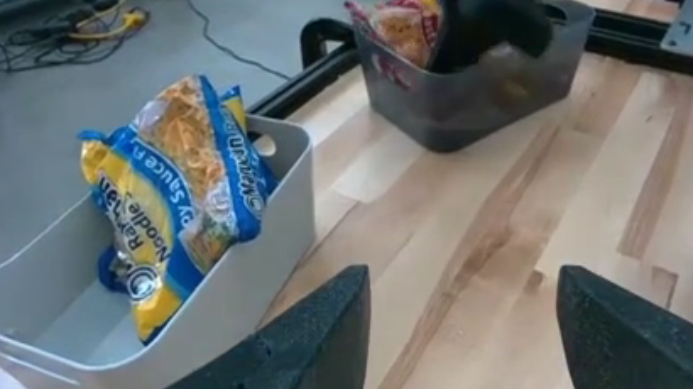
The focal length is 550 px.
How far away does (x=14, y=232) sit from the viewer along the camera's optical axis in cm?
189.6

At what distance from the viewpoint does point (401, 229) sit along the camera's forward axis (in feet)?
1.366

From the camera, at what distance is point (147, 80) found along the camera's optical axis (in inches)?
103.97

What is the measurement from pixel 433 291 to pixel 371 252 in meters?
0.058

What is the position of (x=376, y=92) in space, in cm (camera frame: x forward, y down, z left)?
(51.7, -9.6, -2.9)

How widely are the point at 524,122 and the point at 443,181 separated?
11.7 centimetres

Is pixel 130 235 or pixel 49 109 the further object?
pixel 49 109

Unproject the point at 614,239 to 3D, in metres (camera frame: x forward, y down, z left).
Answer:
(0.384, 0.033, -0.198)

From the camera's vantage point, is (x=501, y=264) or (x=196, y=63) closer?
(x=501, y=264)

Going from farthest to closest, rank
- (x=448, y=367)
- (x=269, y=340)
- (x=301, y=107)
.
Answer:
(x=301, y=107) > (x=448, y=367) > (x=269, y=340)

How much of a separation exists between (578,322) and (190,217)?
25.9 centimetres

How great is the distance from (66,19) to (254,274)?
134.21 inches

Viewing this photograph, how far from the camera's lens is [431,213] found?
42.6cm

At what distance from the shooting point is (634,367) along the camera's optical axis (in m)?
0.071

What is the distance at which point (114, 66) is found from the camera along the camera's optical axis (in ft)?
9.095

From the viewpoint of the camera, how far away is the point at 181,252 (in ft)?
1.037

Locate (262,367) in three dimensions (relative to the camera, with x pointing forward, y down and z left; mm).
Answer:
(66, 20, 10)

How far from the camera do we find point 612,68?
1.858 ft

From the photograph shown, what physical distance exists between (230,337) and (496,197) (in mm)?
231

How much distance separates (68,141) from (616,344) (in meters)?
2.504

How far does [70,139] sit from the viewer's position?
7.582ft

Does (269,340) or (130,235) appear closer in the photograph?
(269,340)

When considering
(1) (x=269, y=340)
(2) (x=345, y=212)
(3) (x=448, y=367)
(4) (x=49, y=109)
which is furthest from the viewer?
(4) (x=49, y=109)
